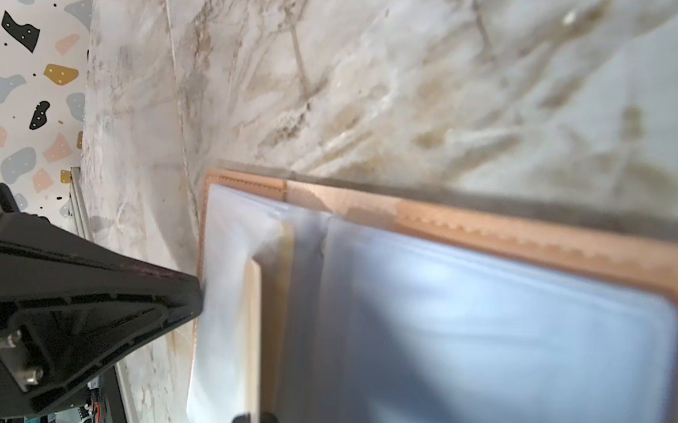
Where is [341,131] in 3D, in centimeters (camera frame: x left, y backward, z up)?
(0.0, -10.9, 2.0)

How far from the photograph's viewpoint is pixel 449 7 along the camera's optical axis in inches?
3.45

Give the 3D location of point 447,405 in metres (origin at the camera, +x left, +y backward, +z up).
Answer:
(-0.020, -0.081, -0.035)

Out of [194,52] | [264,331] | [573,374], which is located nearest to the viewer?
[573,374]

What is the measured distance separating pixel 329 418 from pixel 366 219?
50mm

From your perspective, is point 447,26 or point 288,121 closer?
point 447,26

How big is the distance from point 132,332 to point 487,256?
0.404 feet

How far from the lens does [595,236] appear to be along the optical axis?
0.229ft

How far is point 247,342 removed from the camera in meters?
0.128

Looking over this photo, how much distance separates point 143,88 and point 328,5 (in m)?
0.186

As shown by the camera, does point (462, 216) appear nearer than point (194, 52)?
Yes

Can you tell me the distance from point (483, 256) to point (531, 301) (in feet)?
0.034

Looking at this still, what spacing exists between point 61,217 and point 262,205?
0.586 meters

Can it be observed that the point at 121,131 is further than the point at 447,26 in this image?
Yes

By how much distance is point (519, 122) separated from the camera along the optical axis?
0.078 meters

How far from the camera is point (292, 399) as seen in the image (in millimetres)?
115

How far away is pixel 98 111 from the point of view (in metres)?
0.362

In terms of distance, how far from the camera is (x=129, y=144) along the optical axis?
274mm

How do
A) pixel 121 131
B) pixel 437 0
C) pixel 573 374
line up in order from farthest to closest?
pixel 121 131 → pixel 437 0 → pixel 573 374

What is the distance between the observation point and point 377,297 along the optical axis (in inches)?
3.74

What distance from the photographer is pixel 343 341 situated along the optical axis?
0.333ft

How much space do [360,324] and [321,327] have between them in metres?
0.015

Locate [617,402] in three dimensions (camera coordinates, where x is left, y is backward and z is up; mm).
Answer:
(-38, -64, -25)
